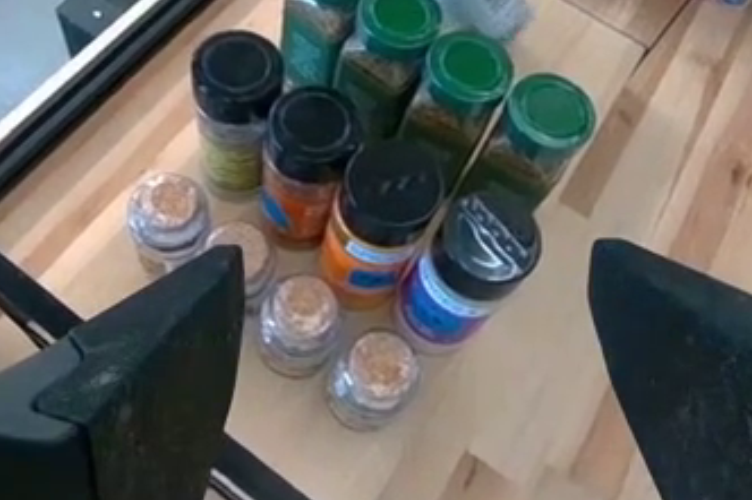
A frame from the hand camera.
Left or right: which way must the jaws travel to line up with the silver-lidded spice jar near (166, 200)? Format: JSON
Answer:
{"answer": "left"}
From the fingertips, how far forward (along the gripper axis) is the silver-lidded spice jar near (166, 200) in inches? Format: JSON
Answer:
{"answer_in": 9.1}
